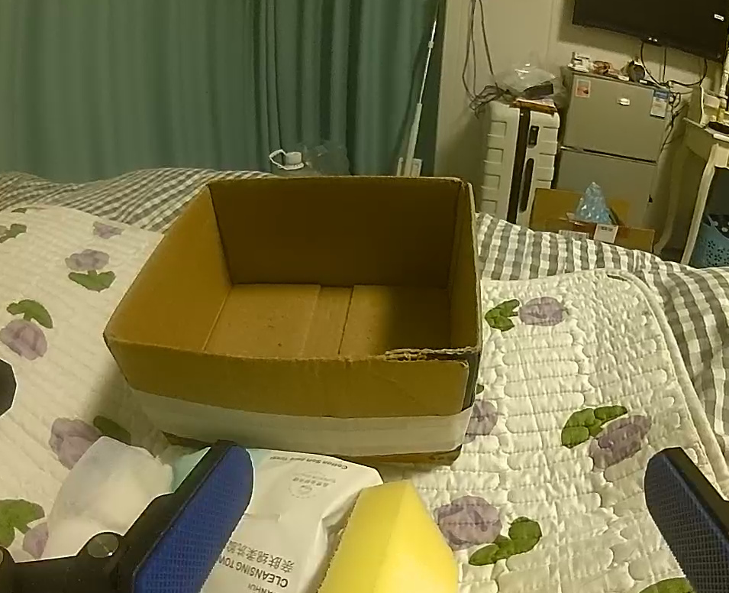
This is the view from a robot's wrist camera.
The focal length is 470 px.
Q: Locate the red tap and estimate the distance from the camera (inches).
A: No red tap in view, so I can't say.
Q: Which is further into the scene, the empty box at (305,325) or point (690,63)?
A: Point (690,63).
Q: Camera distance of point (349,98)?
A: 84.1 in.
